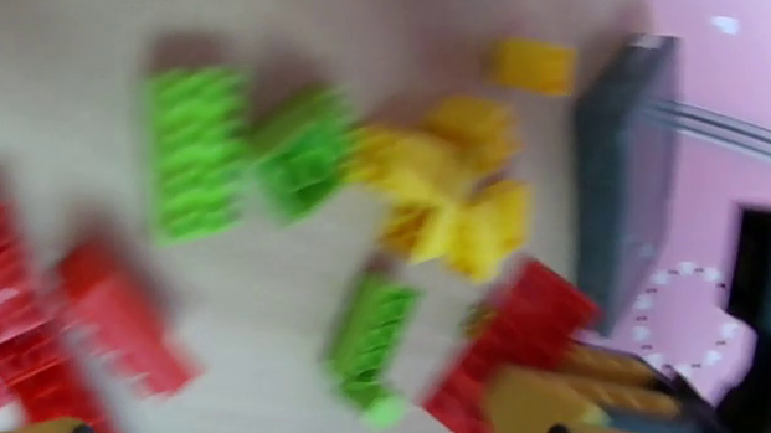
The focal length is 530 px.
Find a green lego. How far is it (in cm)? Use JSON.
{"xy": [194, 107], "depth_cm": 18.1}
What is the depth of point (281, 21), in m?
0.21
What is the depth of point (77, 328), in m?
0.19
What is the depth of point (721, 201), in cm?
59.3
